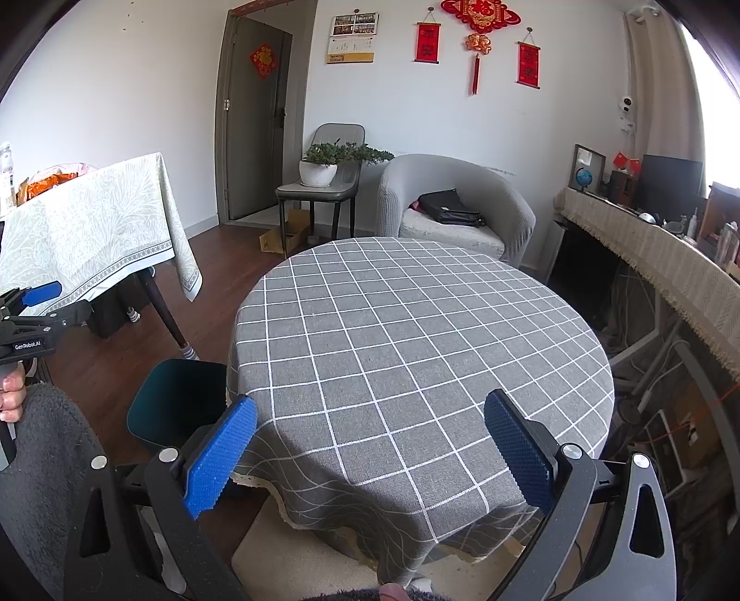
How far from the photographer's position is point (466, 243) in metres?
1.15

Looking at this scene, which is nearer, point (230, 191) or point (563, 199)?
point (563, 199)

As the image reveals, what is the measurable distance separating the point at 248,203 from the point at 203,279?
4.517 feet

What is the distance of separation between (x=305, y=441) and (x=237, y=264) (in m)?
1.63

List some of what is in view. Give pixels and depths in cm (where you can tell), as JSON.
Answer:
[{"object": "long cluttered sideboard", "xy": [671, 259]}, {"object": "bin", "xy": [178, 402], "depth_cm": 56.7}]

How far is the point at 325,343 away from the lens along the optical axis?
10.87 inches

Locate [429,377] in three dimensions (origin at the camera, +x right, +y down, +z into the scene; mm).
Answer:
(55, 59, 249)

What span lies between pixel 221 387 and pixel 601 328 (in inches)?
75.61

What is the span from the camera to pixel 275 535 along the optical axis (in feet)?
1.53

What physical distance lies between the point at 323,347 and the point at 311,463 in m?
0.12

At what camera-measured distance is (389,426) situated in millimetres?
201

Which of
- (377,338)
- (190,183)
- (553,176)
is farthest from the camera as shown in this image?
(190,183)

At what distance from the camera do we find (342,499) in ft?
0.69

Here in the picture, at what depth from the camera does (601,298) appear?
1.31 meters

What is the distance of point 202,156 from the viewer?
1785mm

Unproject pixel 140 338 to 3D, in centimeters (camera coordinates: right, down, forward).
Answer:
(-101.3, 11.7, 95.4)

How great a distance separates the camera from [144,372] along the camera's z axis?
0.81m

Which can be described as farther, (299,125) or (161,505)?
(299,125)
